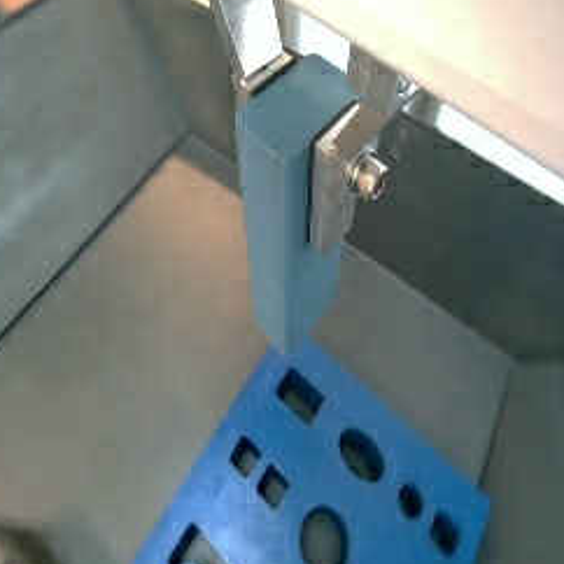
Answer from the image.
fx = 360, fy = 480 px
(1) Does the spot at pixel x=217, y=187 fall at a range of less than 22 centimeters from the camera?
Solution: no
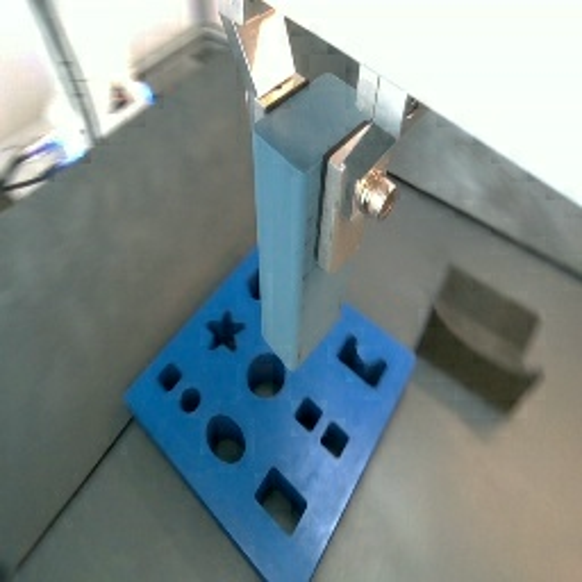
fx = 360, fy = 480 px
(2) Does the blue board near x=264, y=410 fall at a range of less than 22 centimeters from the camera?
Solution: no
